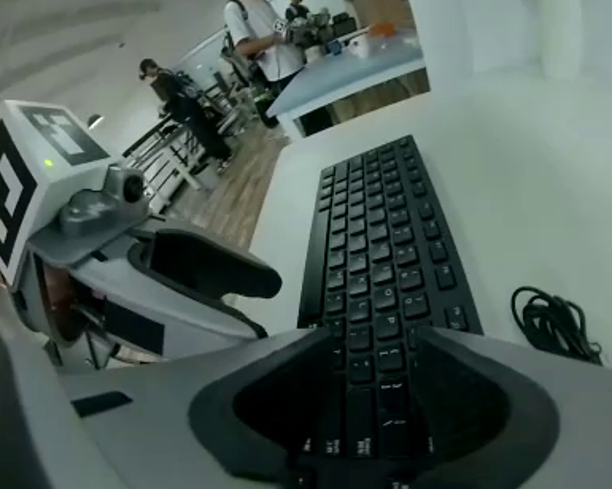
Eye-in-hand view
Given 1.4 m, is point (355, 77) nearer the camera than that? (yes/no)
yes
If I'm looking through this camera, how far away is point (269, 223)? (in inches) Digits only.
12.6
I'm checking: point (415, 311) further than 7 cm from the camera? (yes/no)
yes
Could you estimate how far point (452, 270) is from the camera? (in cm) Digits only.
13.5
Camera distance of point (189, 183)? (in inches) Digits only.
136.6
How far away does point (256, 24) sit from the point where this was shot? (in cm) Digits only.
101.7
